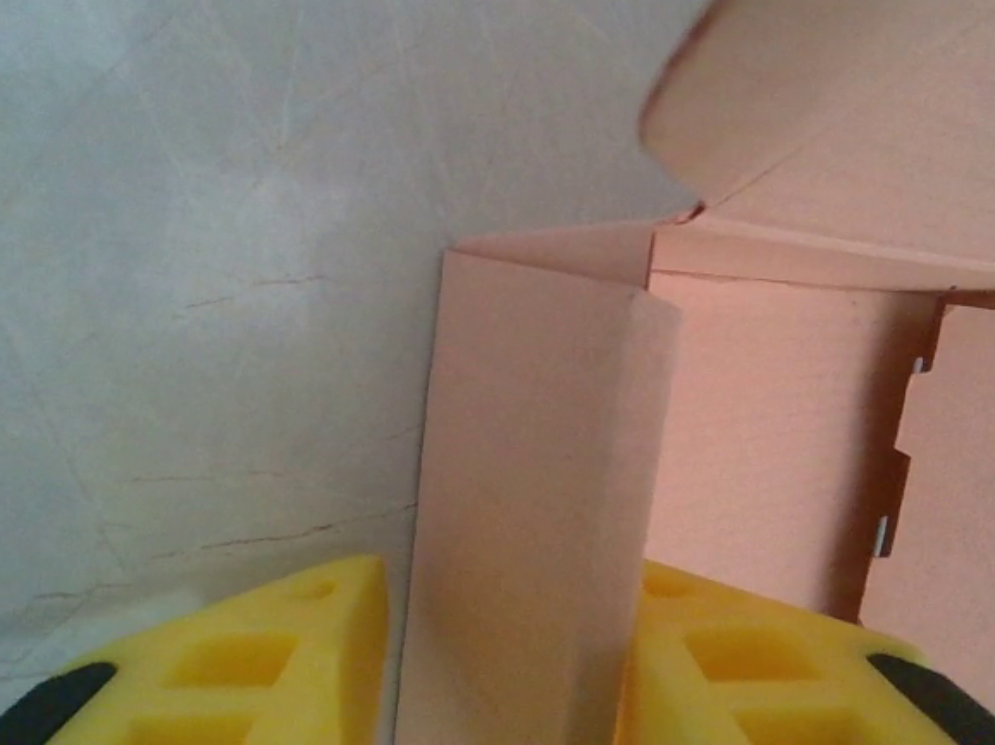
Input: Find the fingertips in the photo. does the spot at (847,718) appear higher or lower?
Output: In the photo, the spot at (847,718) appears lower than the fingertips.
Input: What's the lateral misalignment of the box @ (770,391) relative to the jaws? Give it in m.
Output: 0.061 m to the right to line up with the box @ (770,391).
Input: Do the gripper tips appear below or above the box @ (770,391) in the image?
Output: In the image, the gripper tips are below the box @ (770,391).
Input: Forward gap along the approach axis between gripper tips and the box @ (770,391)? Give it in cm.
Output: Something like 5.7 cm.
